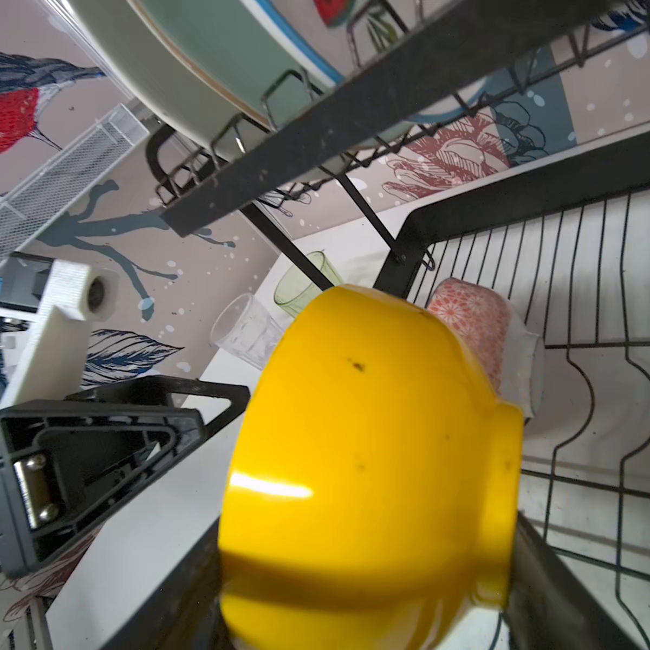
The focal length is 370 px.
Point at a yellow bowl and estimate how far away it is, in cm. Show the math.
Pixel: (376, 450)
Opposite edges: (231, 462), (518, 484)
Size in pixels = sqrt((518 - 231)^2 + (484 - 462)^2) = 288 px
True size: about 6.6 cm
Distance = focal length * true size / size in pixels = 370 * 6.6 / 288 = 8.5 cm
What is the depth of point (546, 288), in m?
0.321
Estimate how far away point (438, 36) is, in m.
0.091
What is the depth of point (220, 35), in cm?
13.4
